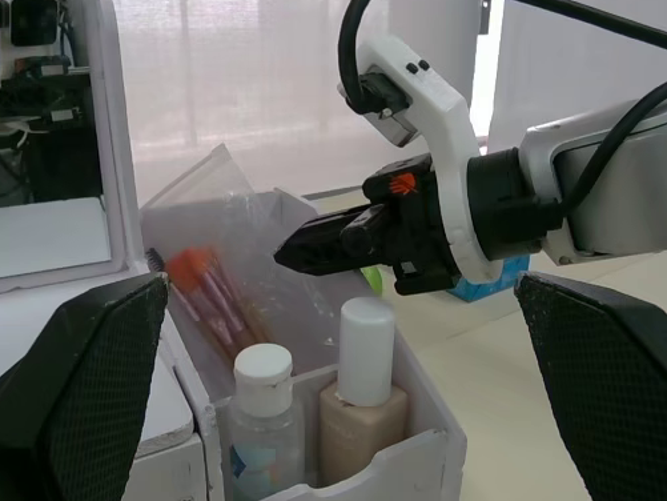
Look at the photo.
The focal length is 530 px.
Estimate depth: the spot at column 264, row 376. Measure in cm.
20.3
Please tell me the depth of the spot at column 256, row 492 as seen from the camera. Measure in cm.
21.7
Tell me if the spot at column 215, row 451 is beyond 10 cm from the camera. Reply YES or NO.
YES.
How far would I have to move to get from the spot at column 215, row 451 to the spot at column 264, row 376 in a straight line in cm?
3.7
